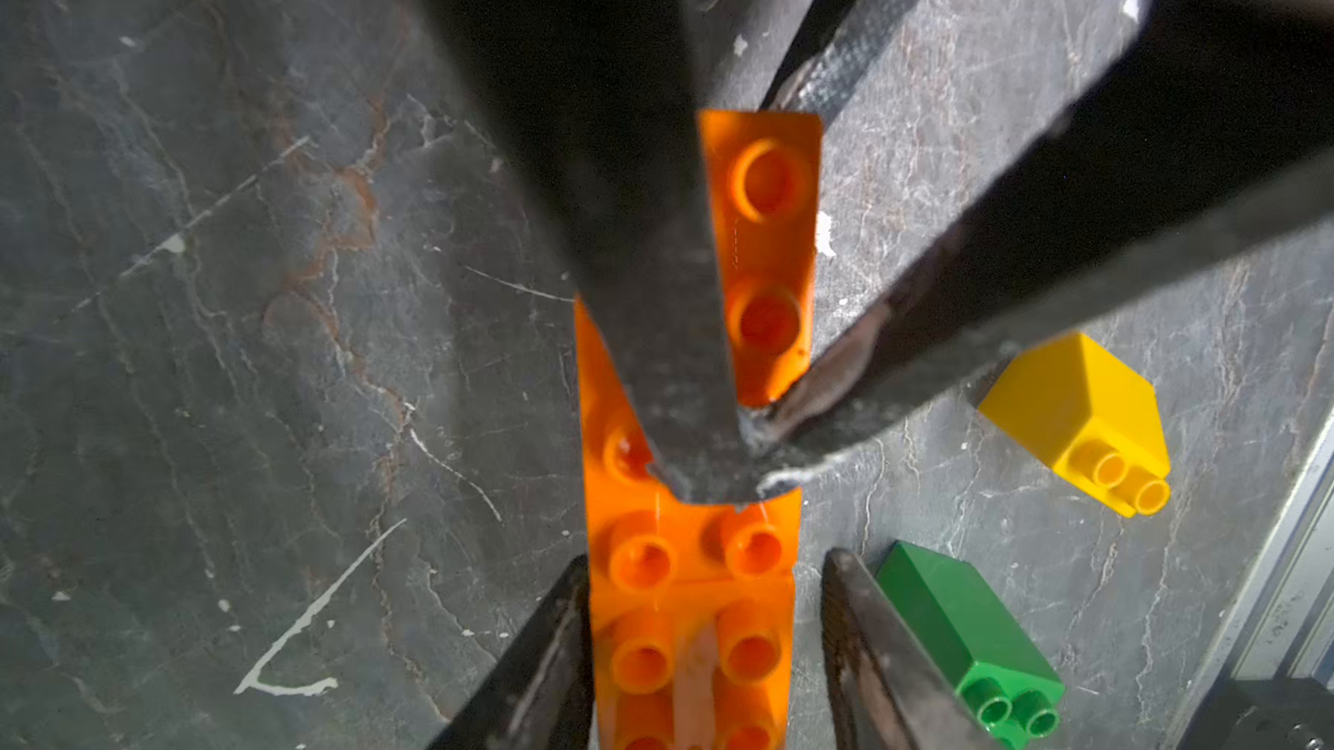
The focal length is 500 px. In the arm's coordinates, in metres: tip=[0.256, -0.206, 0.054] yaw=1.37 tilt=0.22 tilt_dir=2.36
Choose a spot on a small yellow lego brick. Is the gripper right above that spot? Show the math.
Small yellow lego brick: pixel (1067, 400)
Spot straight below the gripper: (710, 583)
Error right in the image ≈ 0.091 m
Error up in the image ≈ 0.019 m
Image right, in the arm's axes = (cos(yaw), sin(yaw)) = (cos(1.37), sin(1.37)) = (0.199, 0.980)
Image up, in the arm's axes = (-sin(yaw), cos(yaw)) = (-0.980, 0.199)
Move = error right × image right + error up × image up = 0.091 × (0.199, 0.980) + 0.019 × (-0.980, 0.199) = (-0.001, 0.093) m
Target = tip + move = (0.256, -0.206) + (-0.001, 0.093) = (0.255, -0.113) m
Distance to move = √((-0.001)² + 0.093²) = 0.093 m
Lined up (within 0.02 m)? 0.093 ≥ 0.02, so no
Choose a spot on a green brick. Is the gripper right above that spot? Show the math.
Green brick: pixel (973, 638)
Spot straight below the gripper: (710, 583)
Error right in the image ≈ 0.072 m
Error up in the image ≈ -0.041 m
Image right, in the arm's axes = (cos(yaw), sin(yaw)) = (cos(1.37), sin(1.37)) = (0.199, 0.980)
Image up, in the arm's axes = (-sin(yaw), cos(yaw)) = (-0.980, 0.199)
Move = error right × image right + error up × image up = 0.072 × (0.199, 0.980) + (-0.041) × (-0.980, 0.199) = (0.055, 0.062) m
Target = tip + move = (0.256, -0.206) + (0.055, 0.062) = (0.311, -0.144) m
Distance to move = √(0.055² + 0.062²) = 0.083 m
Lined up (within 0.02 m)? 0.083 ≥ 0.02, so no
